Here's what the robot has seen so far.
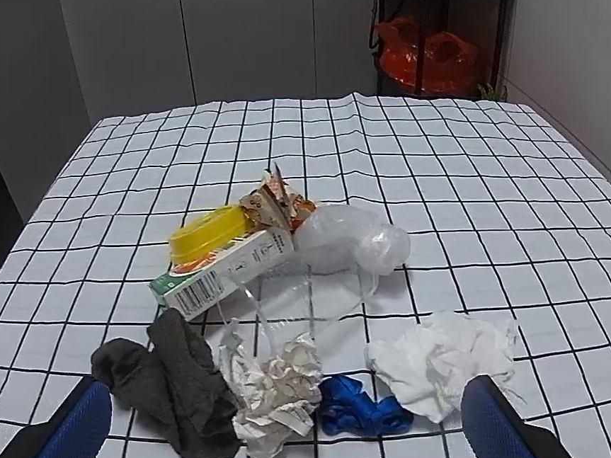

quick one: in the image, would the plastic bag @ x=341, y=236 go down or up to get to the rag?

Down

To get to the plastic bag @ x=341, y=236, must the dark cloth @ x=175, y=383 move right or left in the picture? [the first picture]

Right

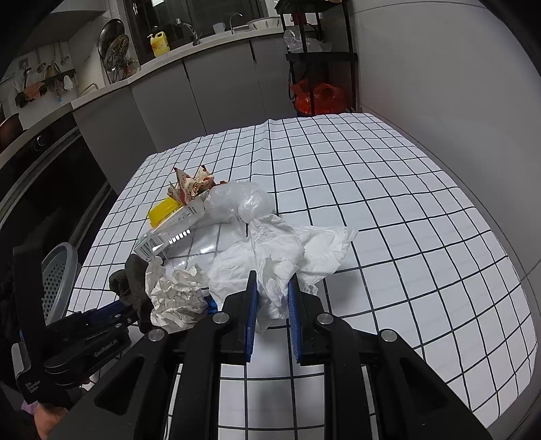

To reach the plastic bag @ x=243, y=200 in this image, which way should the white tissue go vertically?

Up

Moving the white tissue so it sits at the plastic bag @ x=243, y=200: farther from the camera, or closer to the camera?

Farther

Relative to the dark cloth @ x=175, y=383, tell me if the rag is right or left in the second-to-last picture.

Right

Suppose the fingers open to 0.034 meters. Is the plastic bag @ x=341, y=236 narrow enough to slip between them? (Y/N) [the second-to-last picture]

N

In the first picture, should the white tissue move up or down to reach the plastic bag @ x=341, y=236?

Up

